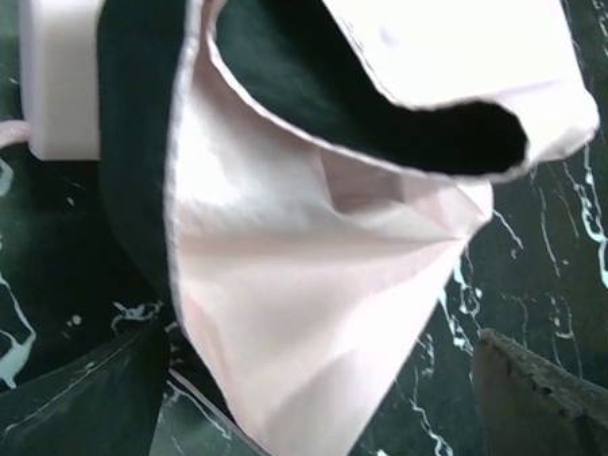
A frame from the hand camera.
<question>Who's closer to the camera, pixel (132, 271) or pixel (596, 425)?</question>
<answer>pixel (596, 425)</answer>
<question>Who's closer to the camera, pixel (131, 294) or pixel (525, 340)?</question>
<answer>pixel (131, 294)</answer>
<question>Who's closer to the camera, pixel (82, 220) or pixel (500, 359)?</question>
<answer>pixel (500, 359)</answer>
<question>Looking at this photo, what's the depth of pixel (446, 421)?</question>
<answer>28.8 centimeters</answer>
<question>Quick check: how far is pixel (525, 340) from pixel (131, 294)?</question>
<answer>22.4 centimeters</answer>
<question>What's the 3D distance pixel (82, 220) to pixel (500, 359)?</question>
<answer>14.1 centimeters</answer>
